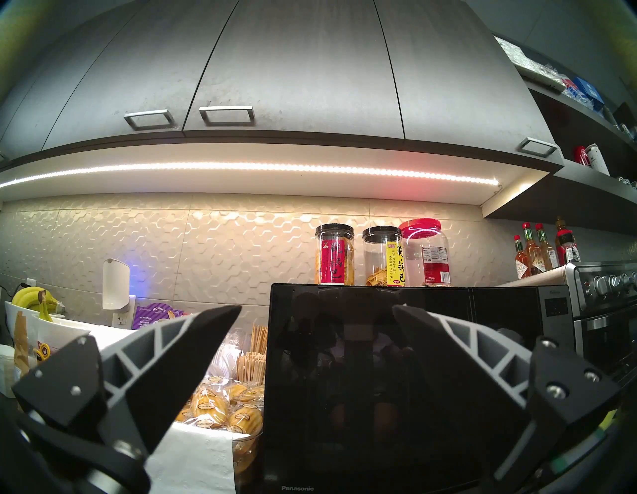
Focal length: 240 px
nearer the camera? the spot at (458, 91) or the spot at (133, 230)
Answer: the spot at (458, 91)
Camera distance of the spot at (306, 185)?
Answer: 28.8 inches
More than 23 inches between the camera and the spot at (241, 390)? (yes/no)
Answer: no
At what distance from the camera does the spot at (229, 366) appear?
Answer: 19.1 inches
